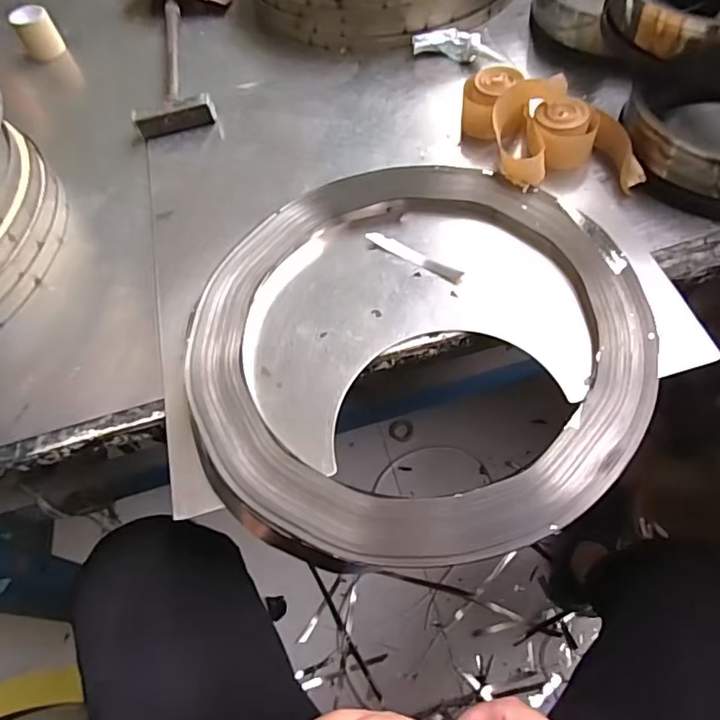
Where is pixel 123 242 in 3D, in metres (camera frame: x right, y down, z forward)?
(-0.210, -0.105, 0.507)

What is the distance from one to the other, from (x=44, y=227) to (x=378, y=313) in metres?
0.287

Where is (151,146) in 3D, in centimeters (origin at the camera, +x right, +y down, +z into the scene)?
(-19.6, -20.3, 53.7)

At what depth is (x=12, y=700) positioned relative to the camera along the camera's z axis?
3.011 feet

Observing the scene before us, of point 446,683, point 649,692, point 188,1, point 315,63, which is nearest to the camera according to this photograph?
point 649,692

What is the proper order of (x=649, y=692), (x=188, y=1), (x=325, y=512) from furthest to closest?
1. (x=188, y=1)
2. (x=649, y=692)
3. (x=325, y=512)

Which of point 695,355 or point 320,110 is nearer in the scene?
point 695,355

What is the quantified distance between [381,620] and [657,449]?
0.603 metres

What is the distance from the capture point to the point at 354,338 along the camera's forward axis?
38.9 cm

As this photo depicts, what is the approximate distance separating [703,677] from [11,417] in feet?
1.880

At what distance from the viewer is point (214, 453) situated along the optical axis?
0.344m

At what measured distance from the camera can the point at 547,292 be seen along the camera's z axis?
390 millimetres

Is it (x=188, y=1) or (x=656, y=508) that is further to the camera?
(x=656, y=508)

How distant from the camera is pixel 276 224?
43.8 centimetres

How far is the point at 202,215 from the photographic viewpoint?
0.471 meters

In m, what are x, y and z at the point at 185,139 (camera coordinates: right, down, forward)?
(-0.163, -0.208, 0.532)

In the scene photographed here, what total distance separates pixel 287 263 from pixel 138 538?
240mm

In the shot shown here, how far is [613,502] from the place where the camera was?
3.162 feet

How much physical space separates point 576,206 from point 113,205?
40.1cm

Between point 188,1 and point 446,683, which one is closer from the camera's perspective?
point 188,1

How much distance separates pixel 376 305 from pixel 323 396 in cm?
8.2

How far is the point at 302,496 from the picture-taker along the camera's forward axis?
324mm

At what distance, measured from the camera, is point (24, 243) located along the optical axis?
0.444 m
